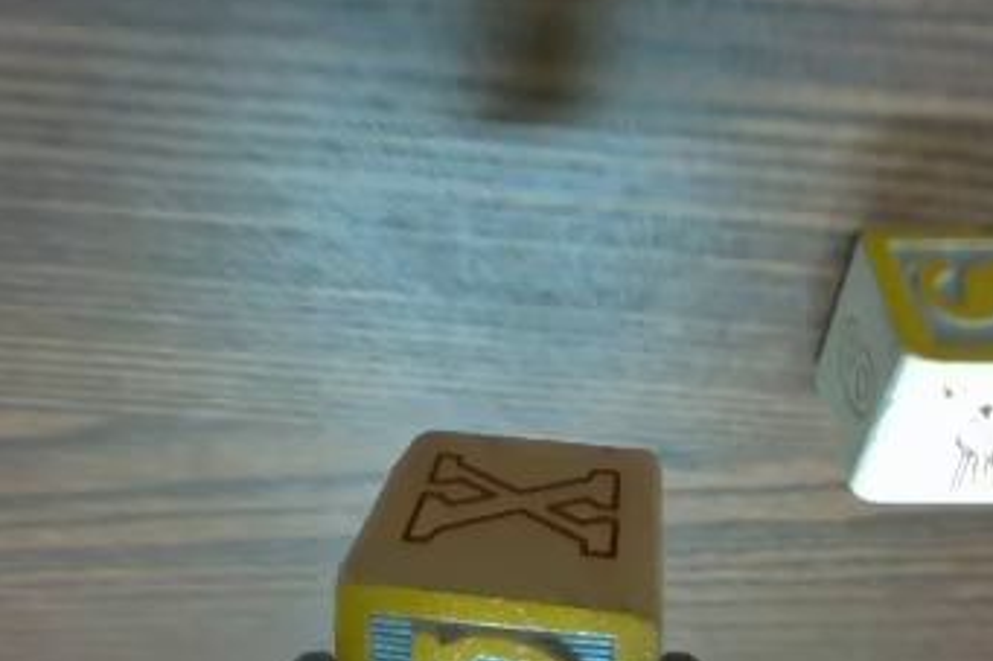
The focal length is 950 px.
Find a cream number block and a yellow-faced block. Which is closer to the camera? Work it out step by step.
Cream number block: at (965, 368), depth ≈ 12.7 cm
Yellow-faced block: at (499, 569), depth ≈ 8.9 cm
Compare the depths: 8.9 < 12.7
Closer to the camera: yellow-faced block
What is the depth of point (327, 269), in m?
0.155
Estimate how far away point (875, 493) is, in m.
0.147
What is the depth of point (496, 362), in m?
0.169
